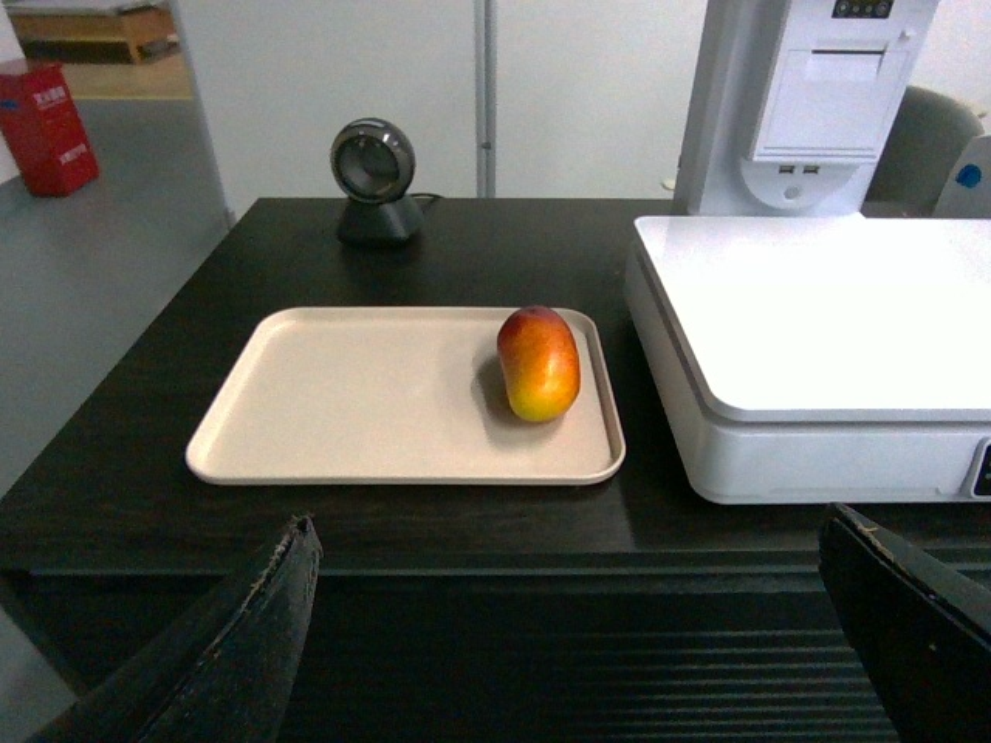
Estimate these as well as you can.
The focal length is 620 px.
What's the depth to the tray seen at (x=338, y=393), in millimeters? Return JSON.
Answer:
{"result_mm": 488}
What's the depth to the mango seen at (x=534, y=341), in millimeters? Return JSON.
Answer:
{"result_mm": 452}
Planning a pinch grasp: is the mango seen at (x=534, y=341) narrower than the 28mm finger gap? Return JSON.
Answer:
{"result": false}
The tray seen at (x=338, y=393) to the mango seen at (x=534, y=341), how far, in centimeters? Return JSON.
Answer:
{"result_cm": 16.2}
